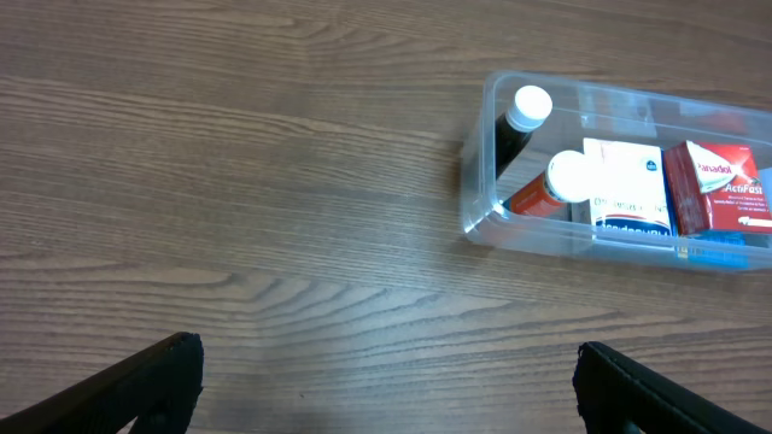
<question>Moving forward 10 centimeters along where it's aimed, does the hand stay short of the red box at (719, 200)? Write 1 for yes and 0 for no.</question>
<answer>1</answer>
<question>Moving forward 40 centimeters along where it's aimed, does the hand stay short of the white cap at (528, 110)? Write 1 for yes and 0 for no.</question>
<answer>0</answer>
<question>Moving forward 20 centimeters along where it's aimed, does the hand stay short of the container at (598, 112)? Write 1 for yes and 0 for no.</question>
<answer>1</answer>
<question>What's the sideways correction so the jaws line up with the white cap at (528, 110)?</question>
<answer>About 10.5 centimeters to the right.</answer>
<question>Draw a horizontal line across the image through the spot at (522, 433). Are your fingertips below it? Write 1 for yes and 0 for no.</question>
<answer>0.</answer>
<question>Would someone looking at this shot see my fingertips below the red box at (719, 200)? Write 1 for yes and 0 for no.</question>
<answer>1.</answer>
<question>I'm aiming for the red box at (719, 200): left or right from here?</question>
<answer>right</answer>
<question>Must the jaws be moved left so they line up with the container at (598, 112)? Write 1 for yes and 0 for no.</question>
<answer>0</answer>
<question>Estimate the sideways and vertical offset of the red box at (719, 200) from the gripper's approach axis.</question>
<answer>It's 29.4 centimeters to the right and 6.5 centimeters down.</answer>
